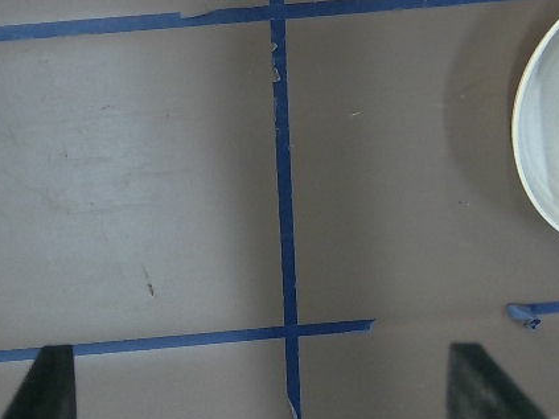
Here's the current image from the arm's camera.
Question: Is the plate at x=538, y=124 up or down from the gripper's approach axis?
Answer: up

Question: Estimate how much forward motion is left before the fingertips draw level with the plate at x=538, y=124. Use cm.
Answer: 26.3 cm

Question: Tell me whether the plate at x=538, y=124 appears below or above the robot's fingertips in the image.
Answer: above

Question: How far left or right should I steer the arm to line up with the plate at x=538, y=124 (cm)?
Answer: right: 21.3 cm

